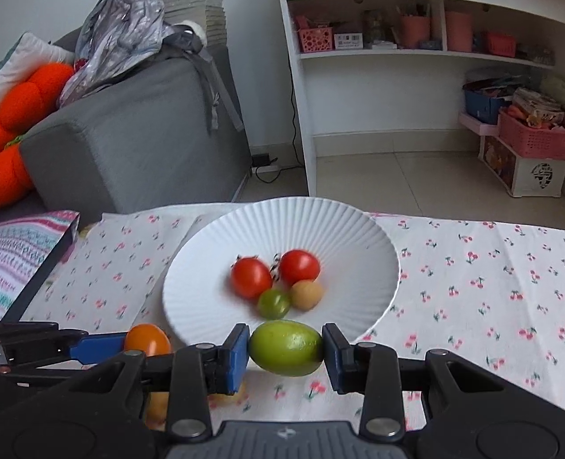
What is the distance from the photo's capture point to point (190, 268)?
1.029 ft

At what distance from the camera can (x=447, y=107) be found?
1.152 metres

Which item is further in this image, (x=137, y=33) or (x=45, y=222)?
(x=137, y=33)

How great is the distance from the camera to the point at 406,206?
97.9cm

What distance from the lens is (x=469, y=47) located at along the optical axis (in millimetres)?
856

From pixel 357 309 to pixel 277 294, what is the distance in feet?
0.225

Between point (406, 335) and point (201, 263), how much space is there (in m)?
0.206

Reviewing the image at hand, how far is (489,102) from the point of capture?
3.026ft

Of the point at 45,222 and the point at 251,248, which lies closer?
the point at 251,248

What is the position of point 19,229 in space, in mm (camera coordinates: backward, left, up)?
(-427, 444, 10)

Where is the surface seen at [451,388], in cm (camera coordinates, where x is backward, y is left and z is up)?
(-6.3, -3.9, -3.6)

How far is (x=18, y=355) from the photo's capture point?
13.2cm

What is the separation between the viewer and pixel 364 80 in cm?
114.8

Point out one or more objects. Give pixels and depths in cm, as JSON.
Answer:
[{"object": "glossy green oval fruit", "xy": [285, 347], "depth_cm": 13.1}]

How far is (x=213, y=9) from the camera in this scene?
2.832 ft

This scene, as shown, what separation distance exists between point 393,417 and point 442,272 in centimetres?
28.3

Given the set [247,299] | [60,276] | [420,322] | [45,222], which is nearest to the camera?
[420,322]

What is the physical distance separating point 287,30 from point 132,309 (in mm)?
722
